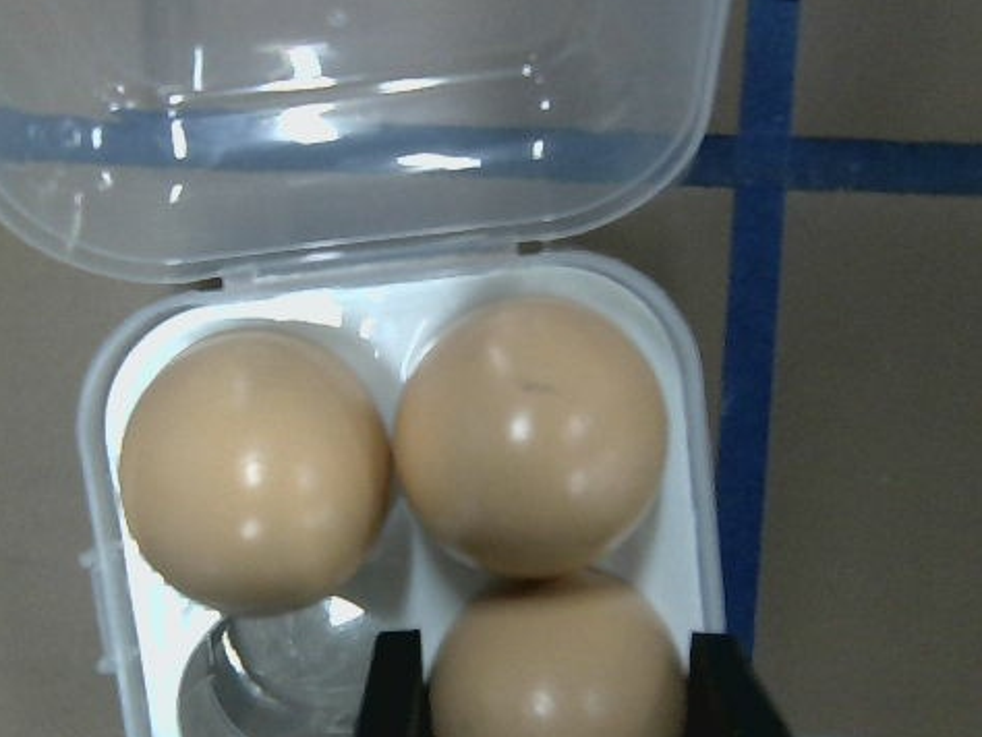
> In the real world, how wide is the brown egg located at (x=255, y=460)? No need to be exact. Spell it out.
four centimetres
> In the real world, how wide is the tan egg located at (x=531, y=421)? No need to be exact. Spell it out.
four centimetres
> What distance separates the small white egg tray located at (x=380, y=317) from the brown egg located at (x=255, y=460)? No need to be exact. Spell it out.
three centimetres
